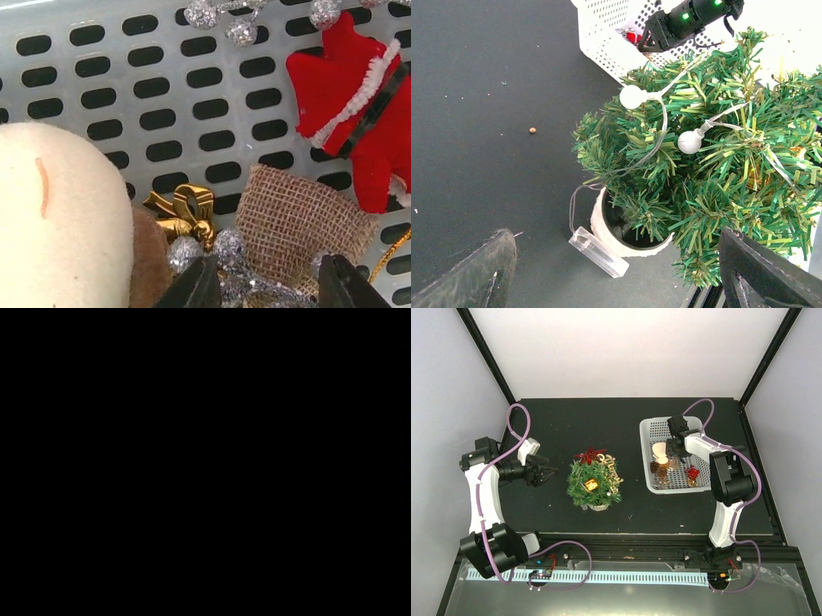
> Operator question: how far should I jog the arm left/right and up/down to center on the red Santa suit seen at [380, 127]? No need to be exact. Reply in plain English.
Needs 0.03 metres to the right and 0.03 metres up to point at the red Santa suit seen at [380, 127].
> Camera distance of the burlap sack ornament seen at [294, 223]? No need to be exact. Tell me briefly.
About 0.11 metres.
